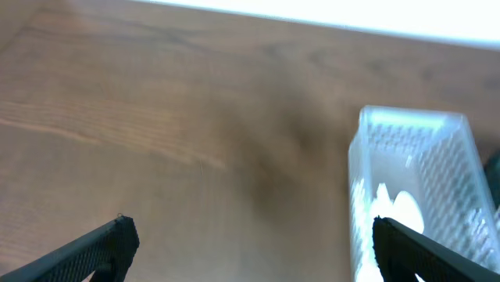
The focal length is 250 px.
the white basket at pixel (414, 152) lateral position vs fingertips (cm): 24 right
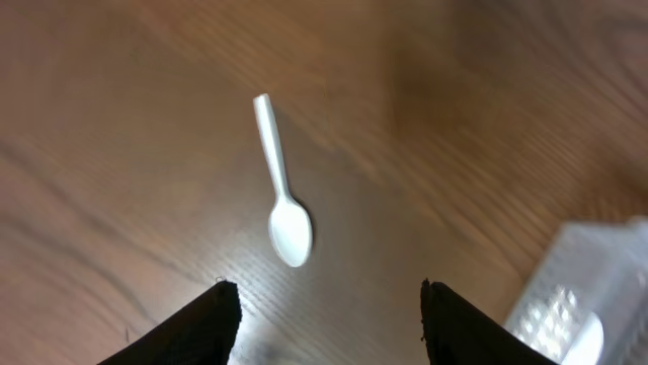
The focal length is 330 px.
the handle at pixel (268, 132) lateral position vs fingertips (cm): 6 left
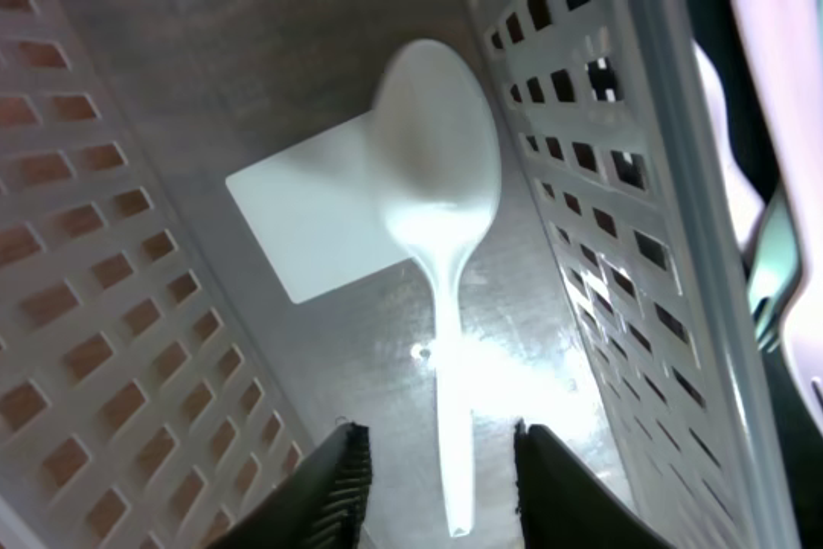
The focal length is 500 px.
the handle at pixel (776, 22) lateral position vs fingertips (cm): 9 right
